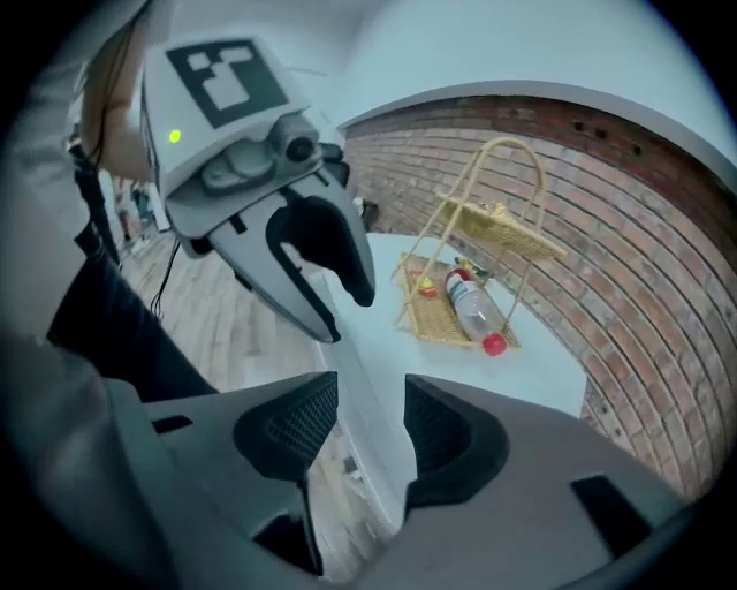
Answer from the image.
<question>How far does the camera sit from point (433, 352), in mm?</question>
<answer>279mm</answer>
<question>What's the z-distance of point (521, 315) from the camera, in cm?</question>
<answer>43.9cm</answer>
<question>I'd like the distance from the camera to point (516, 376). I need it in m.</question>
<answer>0.261m</answer>
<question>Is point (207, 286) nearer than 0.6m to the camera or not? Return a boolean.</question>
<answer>false</answer>
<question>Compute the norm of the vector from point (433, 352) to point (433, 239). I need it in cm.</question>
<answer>64.1cm</answer>
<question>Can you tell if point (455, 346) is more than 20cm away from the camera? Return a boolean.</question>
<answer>true</answer>
